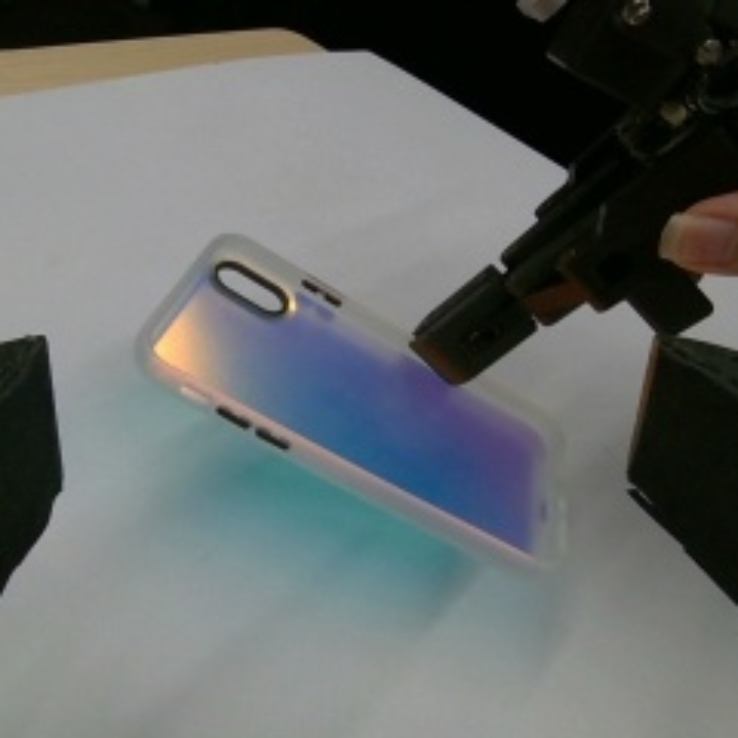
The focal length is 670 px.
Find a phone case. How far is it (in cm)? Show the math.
Pixel: (265, 345)
Endpoints: (172, 292), (555, 521)
Size in the image = sqrt((555 - 172)^2 + (521 - 292)^2) = 446 px
Real size: about 14.7 cm
Depth = focal length * real size / size in the image = 670 * 14.7 / 446 = 22.1 cm
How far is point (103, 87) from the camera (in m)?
0.432
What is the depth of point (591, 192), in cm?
22.0
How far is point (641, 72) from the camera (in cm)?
17.2
